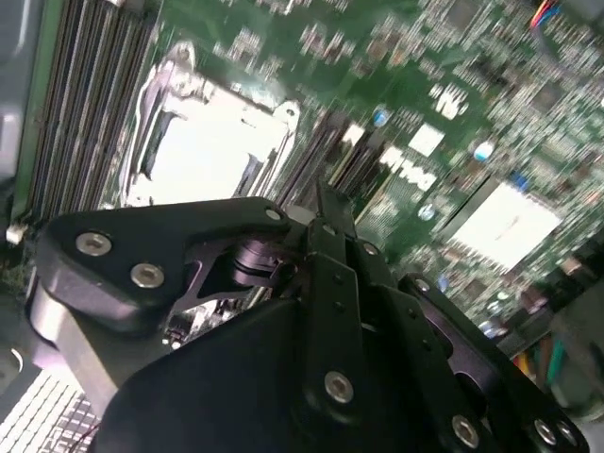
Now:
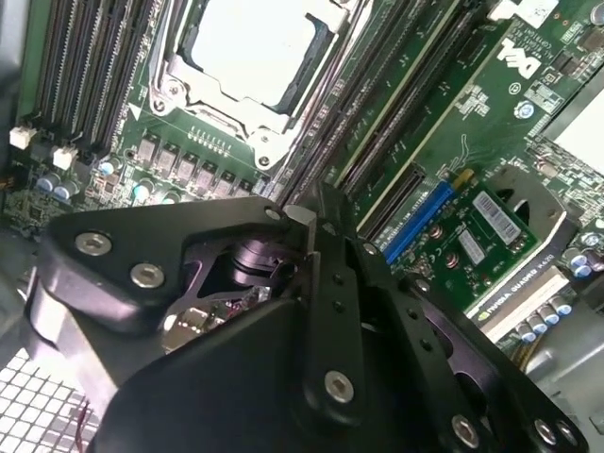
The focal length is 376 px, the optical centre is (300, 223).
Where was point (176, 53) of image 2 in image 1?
[140, 170]
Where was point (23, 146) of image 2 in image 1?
[16, 241]
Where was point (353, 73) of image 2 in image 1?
[284, 184]
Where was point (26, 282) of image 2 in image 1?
[21, 344]
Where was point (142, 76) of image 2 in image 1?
[113, 184]
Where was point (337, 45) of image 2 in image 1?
[269, 165]
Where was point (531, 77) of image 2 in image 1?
[431, 187]
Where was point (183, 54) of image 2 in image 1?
[145, 171]
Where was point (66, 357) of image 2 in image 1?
on the gripper
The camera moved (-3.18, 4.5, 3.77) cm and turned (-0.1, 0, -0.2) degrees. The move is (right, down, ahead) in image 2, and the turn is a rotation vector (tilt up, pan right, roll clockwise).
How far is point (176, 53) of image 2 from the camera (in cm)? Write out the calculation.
Match in image 1: (140, 170)
Lens distortion: small
With the camera's turn undone = (140, 170) rotated by (0.1, 0, 0.2) degrees = (140, 169)
Parallax in y = 169 - 53 = 116 px
Pixels from centre = 169 - 223 = -54 px
Depth = (focal length · move down - pixels from centre · move ahead) / parallax = (376 · 4.5 - (-54) · 3.77) / 116 = (1692 - (-203.58)) / 116 = 1895.58 / 116 = 16.3 cm
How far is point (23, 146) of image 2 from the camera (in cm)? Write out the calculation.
Match in image 1: (16, 241)
Lens distortion: small
With the camera's turn undone = (16, 241) rotated by (0.1, 0, 0.2) degrees = (16, 239)
Parallax in y = 239 - 146 = 93 px
Pixels from centre = 239 - 223 = 16 px
Depth = (focal length · move down - pixels from centre · move ahead) / parallax = (376 · 4.5 - 16 · 3.77) / 93 = (1692 - 60.32) / 93 = 1631.68 / 93 = 17.5 cm
